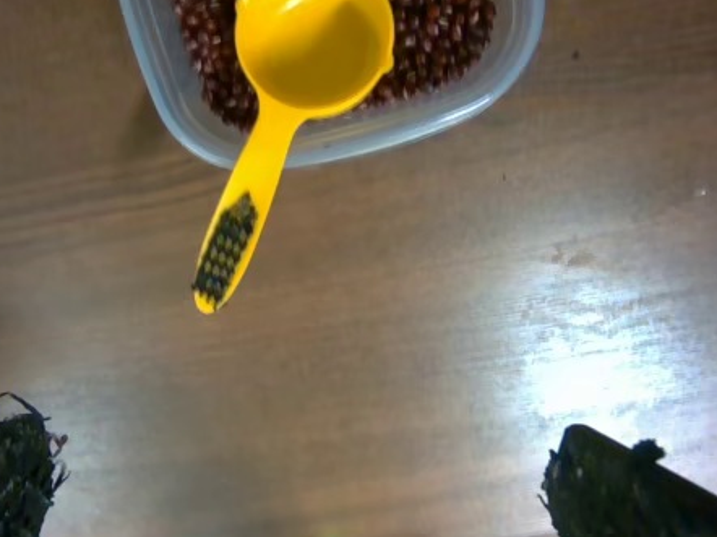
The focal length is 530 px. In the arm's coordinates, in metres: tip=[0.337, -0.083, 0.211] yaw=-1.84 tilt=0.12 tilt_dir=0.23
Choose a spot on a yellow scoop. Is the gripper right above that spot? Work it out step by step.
Yellow scoop: at (313, 8)
Going straight down, the gripper lands at: (331, 193)
Gap right in the image ~ -0.008 m
Gap up in the image ~ 0.090 m
Image right, in the arm's axes = (cos(yaw), sin(yaw)) = (cos(-1.84), sin(-1.84)) = (-0.266, -0.964)
Image up, in the arm's axes = (-sin(yaw), cos(yaw)) = (0.964, -0.266)
Move = gap right * image right + gap up * image up = -0.008 * (-0.266, -0.964) + 0.090 * (0.964, -0.266) = (0.089, -0.016) m
New position = tip + move = (0.337, -0.083) + (0.089, -0.016) = (0.426, -0.099) m
Distance to move = sqrt(0.089**2 + (-0.016)**2) = 0.090 m
Lined up (within 0.02 m)? 0.090 >= 0.02, so no
